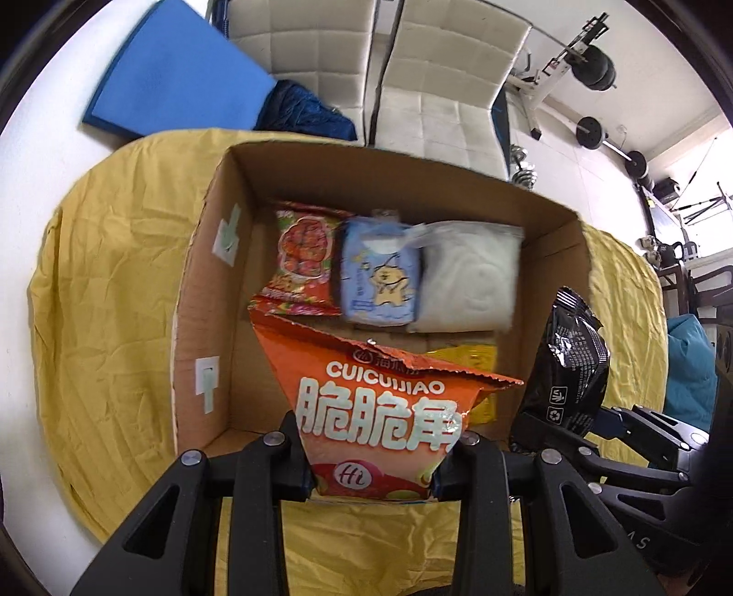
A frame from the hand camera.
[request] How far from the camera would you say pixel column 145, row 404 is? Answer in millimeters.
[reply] Its depth is about 219 mm.
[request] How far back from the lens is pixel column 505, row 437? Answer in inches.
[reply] The camera is 10.9 in from pixel column 505, row 437.
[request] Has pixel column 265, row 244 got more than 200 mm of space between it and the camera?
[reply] yes
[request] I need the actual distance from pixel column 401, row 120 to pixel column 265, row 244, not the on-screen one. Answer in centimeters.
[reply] It comes to 65.6 cm.
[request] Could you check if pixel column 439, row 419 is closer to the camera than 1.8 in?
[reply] no
